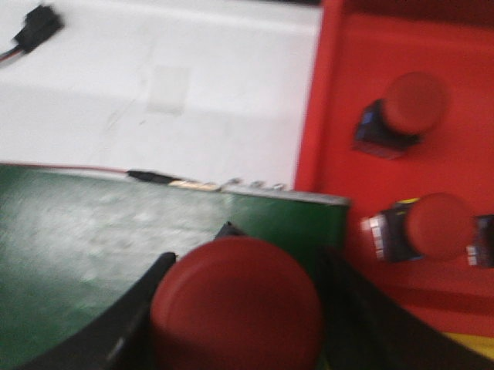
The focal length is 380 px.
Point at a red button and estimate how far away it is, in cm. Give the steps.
Location: (415, 98)
Opposite edges: (383, 103), (447, 103)
Size in the image = 447 - 383 = 64 px
Physical size ≈ 3.7 cm
Depth = focal length · physical size / size in the image = 380 · 3.7 / 64 = 22.0 cm
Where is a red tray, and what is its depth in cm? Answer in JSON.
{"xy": [374, 42], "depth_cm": 32.1}
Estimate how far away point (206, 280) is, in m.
0.082
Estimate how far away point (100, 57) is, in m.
0.322
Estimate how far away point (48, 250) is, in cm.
22.2
